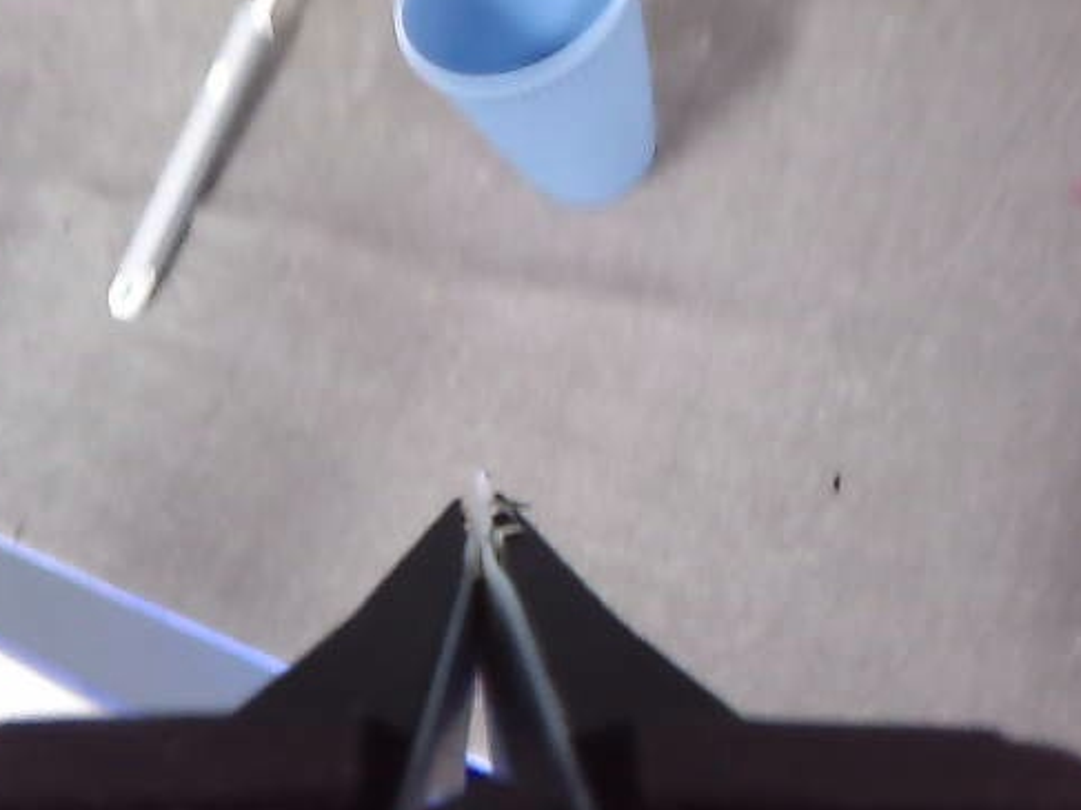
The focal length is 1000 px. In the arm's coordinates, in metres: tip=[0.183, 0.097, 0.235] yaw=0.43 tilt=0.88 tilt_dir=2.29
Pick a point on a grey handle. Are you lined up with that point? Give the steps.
Grey handle: pixel (225, 92)
Where the gripper would land, going straight down: (697, 706)
Error right in the picture ≈ -0.201 m
Error up in the picture ≈ 0.287 m
Picture right, in the arm's axes = (cos(yaw), sin(yaw)) = (cos(0.43), sin(0.43)) = (0.909, 0.417)
Picture up, in the arm's axes = (-sin(yaw), cos(yaw)) = (-0.417, 0.909)
Move = error right * picture right + error up * picture up = -0.201 * (0.909, 0.417) + 0.287 * (-0.417, 0.909) = (-0.302, 0.177) m
Target = tip + move = (0.183, 0.097) + (-0.302, 0.177) = (-0.119, 0.274) m
Length of the move = sqrt((-0.302)^2 + 0.177^2) = 0.350 m
Lined up (within 0.02 m)? 0.350 >= 0.02, so no
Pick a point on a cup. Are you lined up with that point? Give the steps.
Cup: pixel (520, 25)
Where the gripper would land, going straight down: (697, 706)
Error right in the picture ≈ -0.039 m
Error up in the picture ≈ 0.250 m
Picture right, in the arm's axes = (cos(yaw), sin(yaw)) = (cos(0.43), sin(0.43)) = (0.909, 0.417)
Picture up, in the arm's axes = (-sin(yaw), cos(yaw)) = (-0.417, 0.909)
Move = error right * picture right + error up * picture up = -0.039 * (0.909, 0.417) + 0.250 * (-0.417, 0.909) = (-0.140, 0.211) m
Target = tip + move = (0.183, 0.097) + (-0.140, 0.211) = (0.043, 0.308) m
Length of the move = sqrt((-0.140)^2 + 0.211^2) = 0.253 m
Lined up (within 0.02 m)? 0.253 >= 0.02, so no
